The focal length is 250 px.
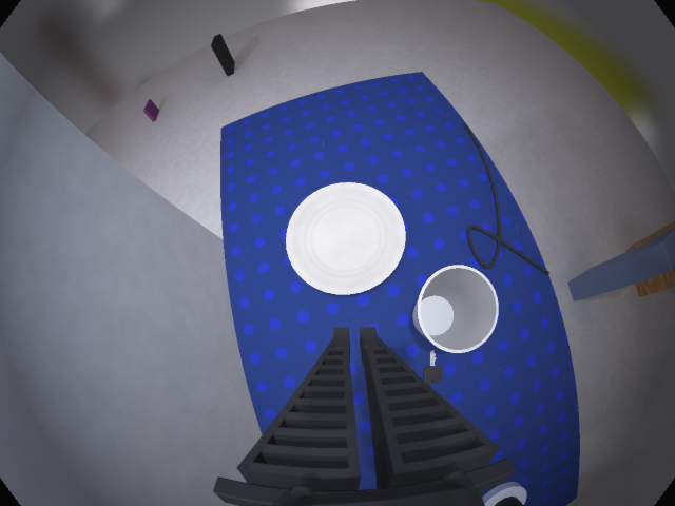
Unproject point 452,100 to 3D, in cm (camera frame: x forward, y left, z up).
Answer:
(164.0, -93.7, 123.7)

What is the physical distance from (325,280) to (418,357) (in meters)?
0.167

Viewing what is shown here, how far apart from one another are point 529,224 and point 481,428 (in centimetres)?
148.5

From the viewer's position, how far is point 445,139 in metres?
0.410

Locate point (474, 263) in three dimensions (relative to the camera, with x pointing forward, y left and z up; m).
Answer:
(0.337, -0.203, -0.015)

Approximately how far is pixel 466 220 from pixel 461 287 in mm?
138

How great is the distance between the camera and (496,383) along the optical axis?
27.8 cm

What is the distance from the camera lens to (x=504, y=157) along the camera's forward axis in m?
1.424

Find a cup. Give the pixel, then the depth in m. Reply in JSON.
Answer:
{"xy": [457, 309], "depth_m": 0.304}

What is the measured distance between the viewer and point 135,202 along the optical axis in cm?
52.3

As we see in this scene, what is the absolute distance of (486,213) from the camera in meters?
0.356

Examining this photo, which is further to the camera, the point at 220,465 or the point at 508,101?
the point at 508,101

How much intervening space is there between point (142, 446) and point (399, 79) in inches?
38.77

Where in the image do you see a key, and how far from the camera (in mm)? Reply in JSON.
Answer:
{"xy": [432, 371], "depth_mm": 297}

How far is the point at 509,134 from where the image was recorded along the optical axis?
1481mm

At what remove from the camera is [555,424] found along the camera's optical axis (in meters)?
0.230

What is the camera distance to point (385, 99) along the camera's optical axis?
460 millimetres

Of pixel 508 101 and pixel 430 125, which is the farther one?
pixel 508 101

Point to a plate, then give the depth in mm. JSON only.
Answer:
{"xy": [345, 238], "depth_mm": 371}

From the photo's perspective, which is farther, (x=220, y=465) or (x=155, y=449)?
(x=220, y=465)
